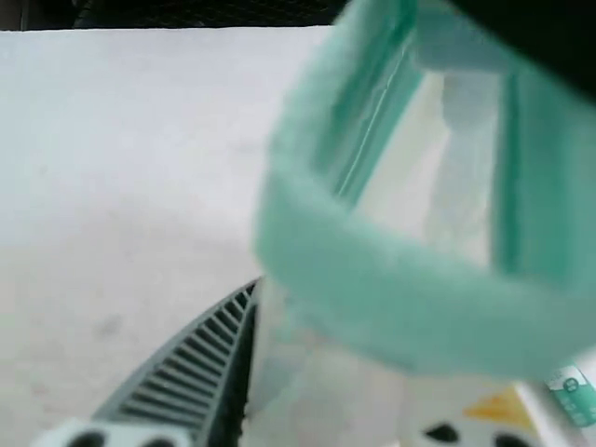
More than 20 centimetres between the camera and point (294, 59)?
yes
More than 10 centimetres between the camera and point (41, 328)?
yes
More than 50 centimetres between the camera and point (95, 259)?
no
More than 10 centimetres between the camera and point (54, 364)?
yes
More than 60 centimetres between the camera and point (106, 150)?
no
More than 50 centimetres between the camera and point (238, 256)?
no
